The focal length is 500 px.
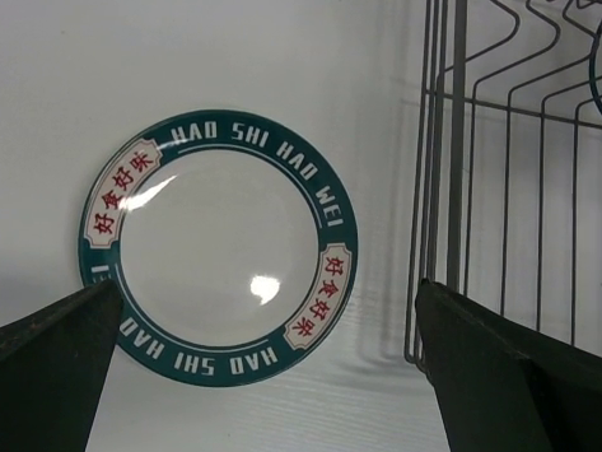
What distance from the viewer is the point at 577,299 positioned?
39.0 cm

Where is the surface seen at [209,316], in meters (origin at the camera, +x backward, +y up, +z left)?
(-0.324, -0.059, 0.060)

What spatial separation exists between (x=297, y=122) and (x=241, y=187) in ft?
0.207

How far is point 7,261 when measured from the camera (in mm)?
301

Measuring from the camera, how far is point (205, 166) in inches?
13.27

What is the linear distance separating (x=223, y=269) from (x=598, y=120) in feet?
1.094

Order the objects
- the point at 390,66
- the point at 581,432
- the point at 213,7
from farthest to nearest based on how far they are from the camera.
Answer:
the point at 390,66
the point at 213,7
the point at 581,432

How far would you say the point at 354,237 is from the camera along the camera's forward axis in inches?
13.66

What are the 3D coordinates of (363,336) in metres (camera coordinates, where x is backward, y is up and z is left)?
(-0.347, -0.077, -0.043)

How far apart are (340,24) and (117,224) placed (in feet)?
0.717

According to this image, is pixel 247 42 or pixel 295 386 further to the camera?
pixel 247 42

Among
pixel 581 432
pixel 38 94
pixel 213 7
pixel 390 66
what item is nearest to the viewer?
pixel 581 432

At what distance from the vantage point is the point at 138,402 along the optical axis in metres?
0.308

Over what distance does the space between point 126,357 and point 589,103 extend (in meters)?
0.410

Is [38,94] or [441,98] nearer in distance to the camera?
[38,94]

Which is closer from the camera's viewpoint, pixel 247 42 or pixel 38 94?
pixel 38 94

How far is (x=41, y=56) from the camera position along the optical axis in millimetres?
323

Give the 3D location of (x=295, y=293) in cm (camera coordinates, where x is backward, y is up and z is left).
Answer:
(-33.8, -4.6, 0.4)

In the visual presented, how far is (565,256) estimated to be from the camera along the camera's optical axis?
15.47 inches

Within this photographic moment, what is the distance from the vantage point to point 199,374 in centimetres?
31.1

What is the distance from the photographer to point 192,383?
1.013 ft

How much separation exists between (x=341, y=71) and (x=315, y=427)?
0.827 feet

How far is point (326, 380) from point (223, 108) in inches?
7.82
